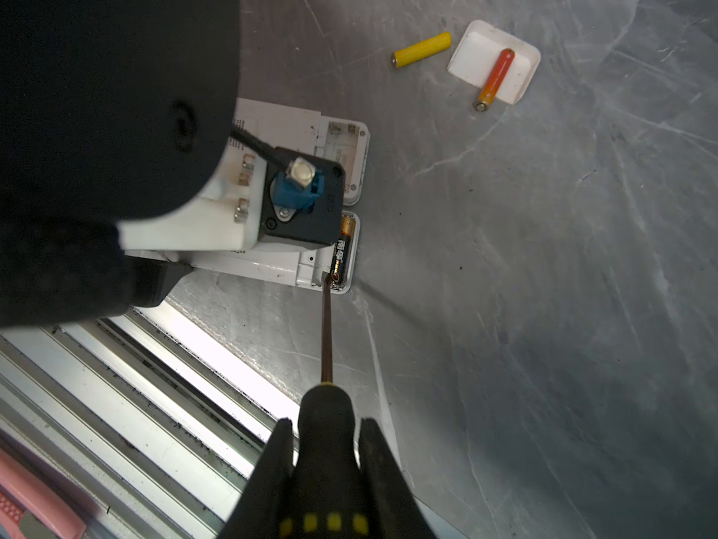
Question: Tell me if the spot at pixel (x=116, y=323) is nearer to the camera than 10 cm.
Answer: No

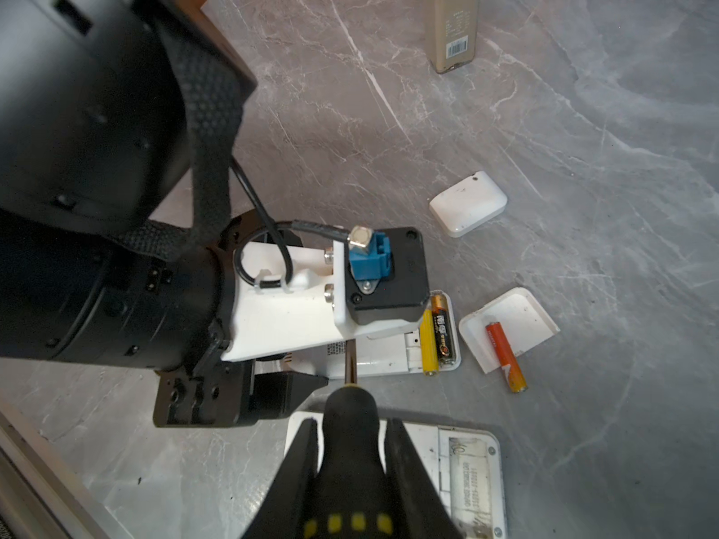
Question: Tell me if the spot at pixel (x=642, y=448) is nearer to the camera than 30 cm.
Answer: Yes

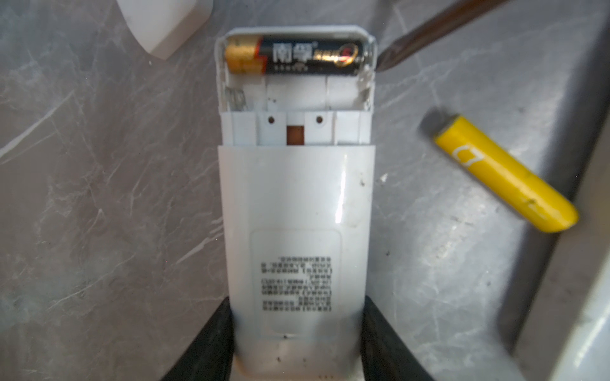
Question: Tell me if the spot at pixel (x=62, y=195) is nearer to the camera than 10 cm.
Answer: No

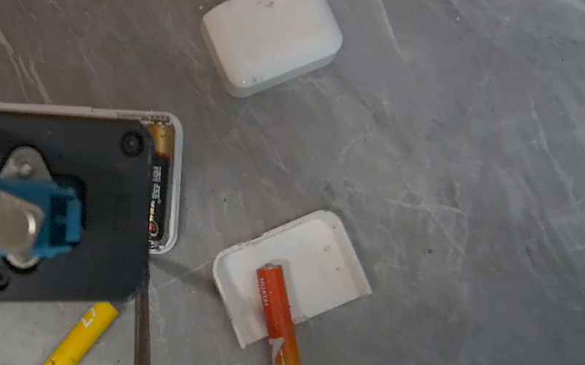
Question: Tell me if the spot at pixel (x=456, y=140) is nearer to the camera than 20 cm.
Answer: No

